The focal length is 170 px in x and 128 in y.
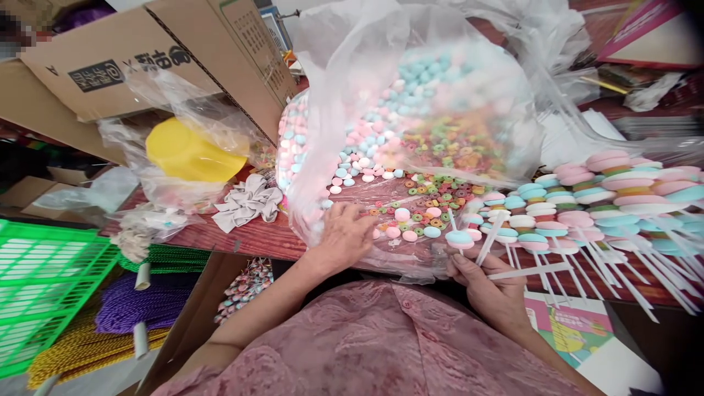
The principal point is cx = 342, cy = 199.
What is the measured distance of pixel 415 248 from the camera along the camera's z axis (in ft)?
0.958

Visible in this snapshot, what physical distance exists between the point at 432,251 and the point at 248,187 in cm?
42.5

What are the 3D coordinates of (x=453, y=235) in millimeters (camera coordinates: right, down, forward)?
(144, 61, 223)

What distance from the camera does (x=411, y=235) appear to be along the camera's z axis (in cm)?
30.3

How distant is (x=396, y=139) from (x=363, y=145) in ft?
0.223

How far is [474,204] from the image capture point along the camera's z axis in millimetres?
297

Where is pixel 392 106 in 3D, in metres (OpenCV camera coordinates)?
(0.111, -0.271, 0.380)

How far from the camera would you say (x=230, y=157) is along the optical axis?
1.263ft

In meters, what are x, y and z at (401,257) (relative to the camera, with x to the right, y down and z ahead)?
(0.097, 0.124, 0.280)

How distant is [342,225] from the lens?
24.5 centimetres

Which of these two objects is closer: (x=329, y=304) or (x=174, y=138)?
(x=329, y=304)

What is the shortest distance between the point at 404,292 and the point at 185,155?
0.521 meters

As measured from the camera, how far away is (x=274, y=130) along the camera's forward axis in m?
0.381

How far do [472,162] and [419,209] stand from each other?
143 millimetres

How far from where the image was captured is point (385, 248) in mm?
309

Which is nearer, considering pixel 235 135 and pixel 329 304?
pixel 329 304

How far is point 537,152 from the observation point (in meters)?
0.259

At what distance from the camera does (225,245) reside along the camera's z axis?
38.6 centimetres

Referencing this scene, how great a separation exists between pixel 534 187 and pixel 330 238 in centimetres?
31.6

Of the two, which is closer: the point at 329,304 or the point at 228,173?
the point at 329,304

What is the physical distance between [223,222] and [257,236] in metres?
0.101
